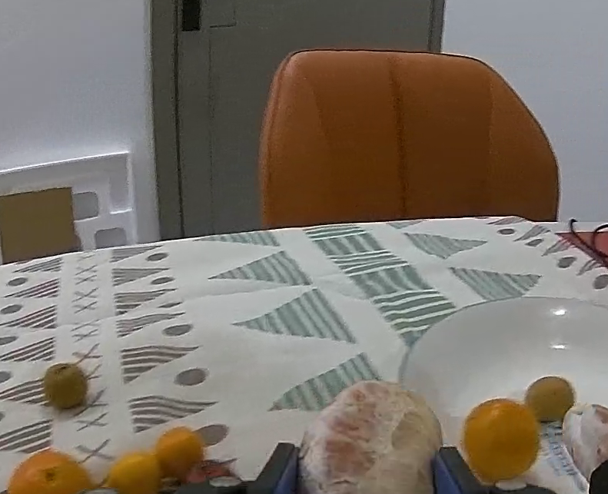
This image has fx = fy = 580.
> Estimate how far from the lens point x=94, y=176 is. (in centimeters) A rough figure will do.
Roughly 159 cm
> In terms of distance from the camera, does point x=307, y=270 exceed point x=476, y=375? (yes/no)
Yes
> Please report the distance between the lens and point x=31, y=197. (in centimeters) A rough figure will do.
Roughly 152 cm
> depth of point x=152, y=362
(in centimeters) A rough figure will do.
Roughly 33 cm
